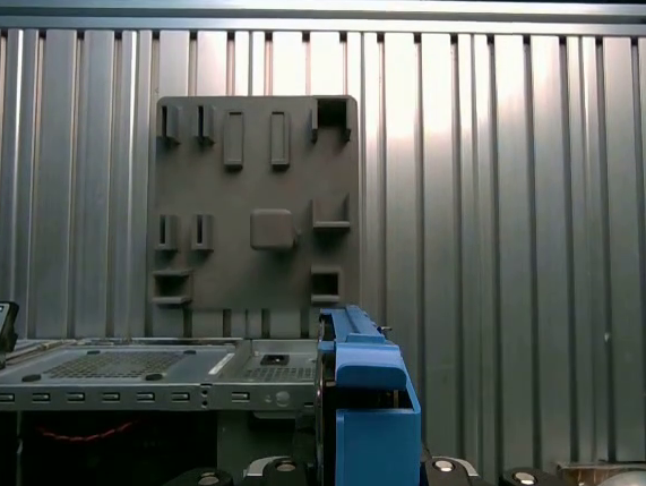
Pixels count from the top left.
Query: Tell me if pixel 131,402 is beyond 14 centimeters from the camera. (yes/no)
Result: yes
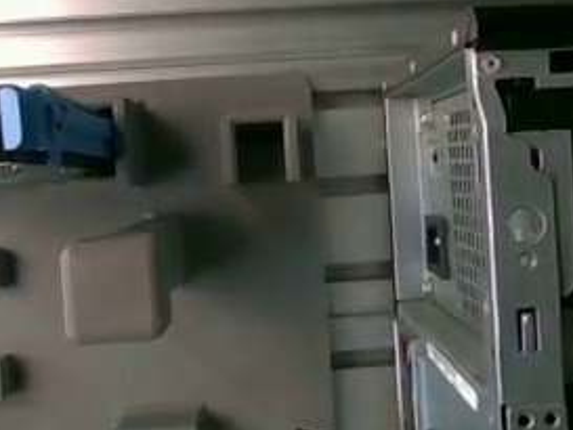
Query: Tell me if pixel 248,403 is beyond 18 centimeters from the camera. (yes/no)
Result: yes
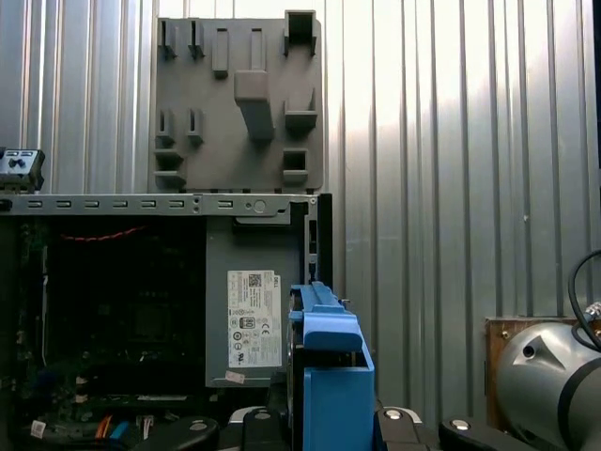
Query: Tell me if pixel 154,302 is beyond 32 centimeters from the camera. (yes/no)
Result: yes
